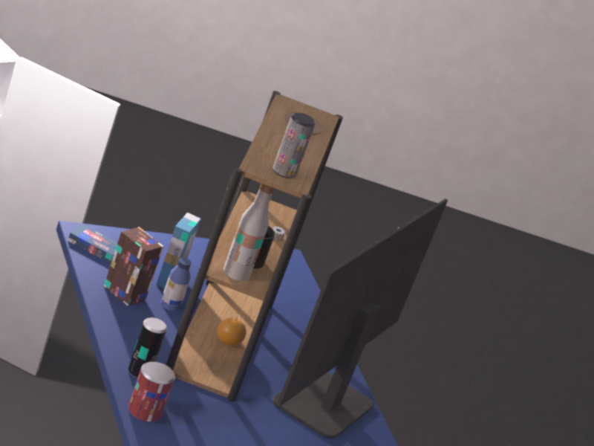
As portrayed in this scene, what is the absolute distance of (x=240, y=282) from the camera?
12.893 feet

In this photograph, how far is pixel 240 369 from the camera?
3.991m

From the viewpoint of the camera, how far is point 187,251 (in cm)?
434.3

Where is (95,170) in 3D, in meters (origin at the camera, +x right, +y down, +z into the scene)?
(-0.555, -0.144, 5.031)

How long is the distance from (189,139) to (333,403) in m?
3.010

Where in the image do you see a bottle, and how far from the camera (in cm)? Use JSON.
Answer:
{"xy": [249, 236], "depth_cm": 388.2}

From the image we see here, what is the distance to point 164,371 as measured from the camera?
385.0 cm

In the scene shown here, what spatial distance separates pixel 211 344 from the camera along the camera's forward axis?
4.182m

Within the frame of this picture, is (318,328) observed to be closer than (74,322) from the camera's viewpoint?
Yes

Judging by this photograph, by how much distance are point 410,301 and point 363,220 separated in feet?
1.714

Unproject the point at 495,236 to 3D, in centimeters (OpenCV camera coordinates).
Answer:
(77.2, 5.1, 710.1)

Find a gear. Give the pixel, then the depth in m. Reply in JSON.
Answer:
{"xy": [278, 233], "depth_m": 4.127}

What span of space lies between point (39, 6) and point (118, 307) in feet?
9.709

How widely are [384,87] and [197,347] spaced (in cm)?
298.7

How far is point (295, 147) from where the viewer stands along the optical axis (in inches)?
149.05

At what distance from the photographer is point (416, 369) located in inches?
239.00

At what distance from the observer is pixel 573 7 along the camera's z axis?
6766 mm

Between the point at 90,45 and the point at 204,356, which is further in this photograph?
the point at 90,45

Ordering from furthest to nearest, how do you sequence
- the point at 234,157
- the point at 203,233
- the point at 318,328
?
1. the point at 234,157
2. the point at 203,233
3. the point at 318,328
